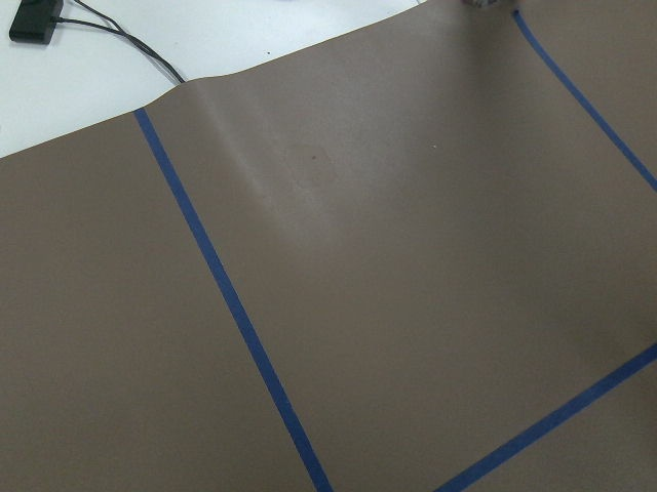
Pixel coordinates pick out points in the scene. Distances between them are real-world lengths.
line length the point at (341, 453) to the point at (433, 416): 74 millimetres
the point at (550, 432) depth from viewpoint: 360 millimetres
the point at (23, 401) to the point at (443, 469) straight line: 306 millimetres
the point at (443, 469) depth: 344 millimetres
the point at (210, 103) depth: 442 millimetres
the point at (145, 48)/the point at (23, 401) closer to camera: the point at (23, 401)
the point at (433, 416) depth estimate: 358 millimetres
